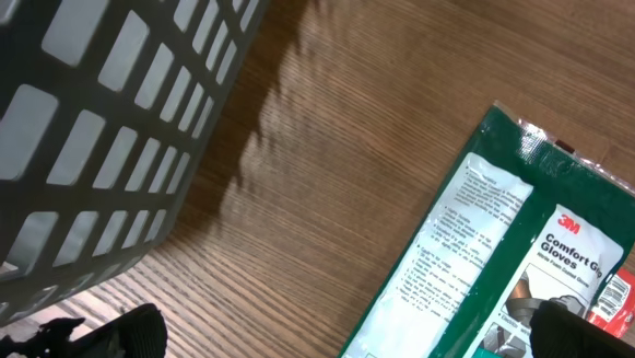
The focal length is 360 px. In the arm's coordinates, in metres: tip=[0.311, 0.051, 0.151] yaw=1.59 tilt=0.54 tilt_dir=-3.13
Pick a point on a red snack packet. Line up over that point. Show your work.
Red snack packet: pixel (613, 313)
Spot straight below the gripper: (348, 264)
Offset right in the picture ≈ 0.187 m
Offset up in the picture ≈ -0.033 m
Picture right, in the arm's axes = (cos(yaw), sin(yaw)) = (cos(1.59), sin(1.59)) = (-0.019, 1.000)
Picture up, in the arm's axes = (-sin(yaw), cos(yaw)) = (-1.000, -0.019)
Move = offset right * picture right + offset up * picture up = 0.187 * (-0.019, 1.000) + (-0.033) * (-1.000, -0.019) = (0.029, 0.188) m
New position = tip + move = (0.311, 0.051) + (0.029, 0.188) = (0.340, 0.239) m
Distance to move = sqrt(0.029^2 + 0.188^2) = 0.190 m
Lined up to begin with (within 0.02 m)? 0.190 >= 0.02, so no
